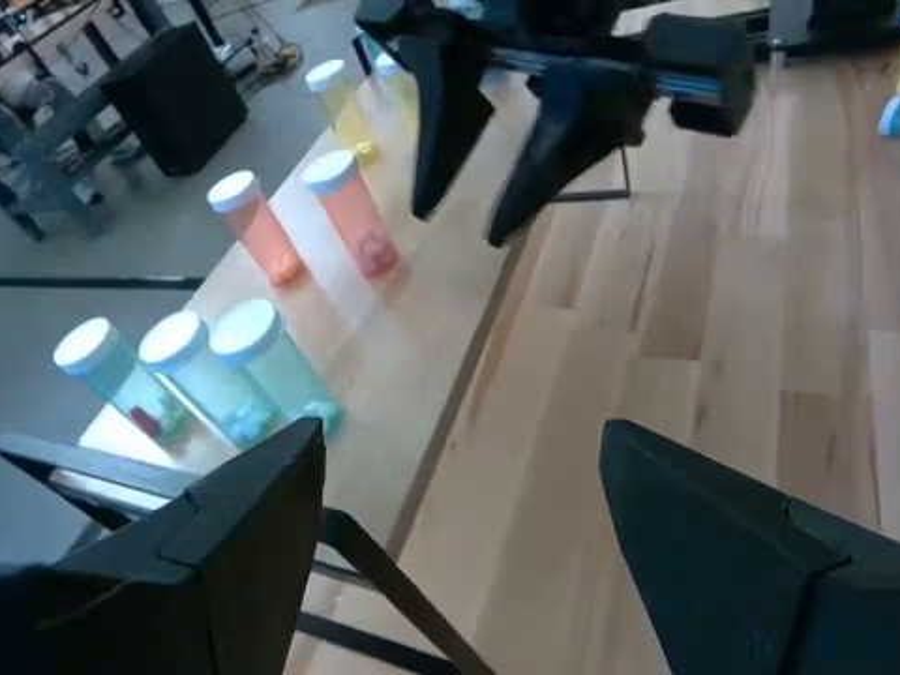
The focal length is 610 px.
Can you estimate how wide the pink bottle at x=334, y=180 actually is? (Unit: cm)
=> 2.3 cm
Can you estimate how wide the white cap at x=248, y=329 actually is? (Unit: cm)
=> 2.6 cm
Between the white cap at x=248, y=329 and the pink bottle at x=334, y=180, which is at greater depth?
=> The pink bottle
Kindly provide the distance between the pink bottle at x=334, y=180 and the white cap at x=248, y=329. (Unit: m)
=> 0.090 m
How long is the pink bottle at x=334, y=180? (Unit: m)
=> 0.065 m
